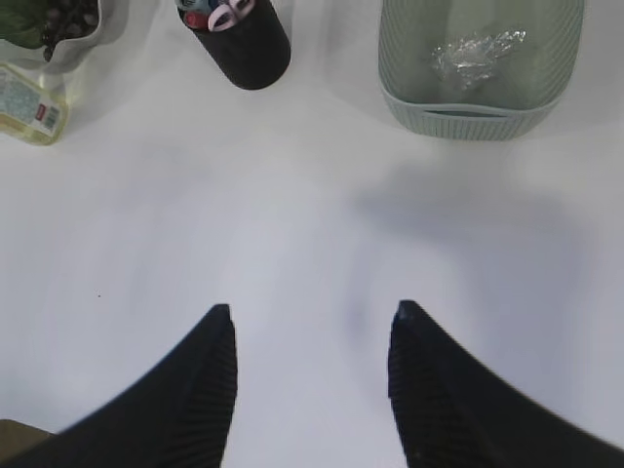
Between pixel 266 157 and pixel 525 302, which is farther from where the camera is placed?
pixel 266 157

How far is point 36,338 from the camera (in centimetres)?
51.4

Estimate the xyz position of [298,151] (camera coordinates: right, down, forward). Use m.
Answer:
(-0.016, -0.066, 0.496)

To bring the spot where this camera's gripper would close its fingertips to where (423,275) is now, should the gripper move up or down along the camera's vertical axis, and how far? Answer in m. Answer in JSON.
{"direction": "down", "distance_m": 0.029}

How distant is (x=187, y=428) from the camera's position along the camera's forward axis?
79mm

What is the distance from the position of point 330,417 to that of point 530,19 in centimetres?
41.8

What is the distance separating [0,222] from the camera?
0.56 m

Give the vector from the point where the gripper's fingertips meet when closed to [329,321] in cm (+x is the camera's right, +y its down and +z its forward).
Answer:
(1.5, 7.3, 32.5)

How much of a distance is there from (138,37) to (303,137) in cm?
25.4

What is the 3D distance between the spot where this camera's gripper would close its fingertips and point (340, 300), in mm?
332

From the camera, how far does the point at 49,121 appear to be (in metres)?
0.55

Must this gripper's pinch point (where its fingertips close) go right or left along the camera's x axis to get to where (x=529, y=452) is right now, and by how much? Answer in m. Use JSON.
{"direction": "right", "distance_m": 0.028}

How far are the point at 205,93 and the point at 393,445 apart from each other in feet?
1.33

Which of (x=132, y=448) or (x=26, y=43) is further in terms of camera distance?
(x=26, y=43)

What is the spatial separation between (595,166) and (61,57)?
1.886ft

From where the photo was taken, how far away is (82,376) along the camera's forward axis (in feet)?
1.61

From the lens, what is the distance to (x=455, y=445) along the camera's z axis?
0.07 meters

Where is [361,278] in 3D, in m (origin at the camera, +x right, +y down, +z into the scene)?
(0.044, 0.059, 0.449)

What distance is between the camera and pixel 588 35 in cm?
45.3

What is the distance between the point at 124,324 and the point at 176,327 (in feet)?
0.20

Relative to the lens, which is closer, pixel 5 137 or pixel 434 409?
pixel 434 409

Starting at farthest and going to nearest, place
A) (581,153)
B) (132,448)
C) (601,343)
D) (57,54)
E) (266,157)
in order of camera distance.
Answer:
(57,54)
(266,157)
(581,153)
(601,343)
(132,448)

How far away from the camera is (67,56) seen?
0.57 m

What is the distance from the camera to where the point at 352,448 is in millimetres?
414

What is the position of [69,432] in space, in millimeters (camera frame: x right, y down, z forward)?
(-35, 31, 68)

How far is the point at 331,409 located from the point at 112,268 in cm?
27.2

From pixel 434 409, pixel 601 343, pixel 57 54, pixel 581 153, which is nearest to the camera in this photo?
pixel 434 409
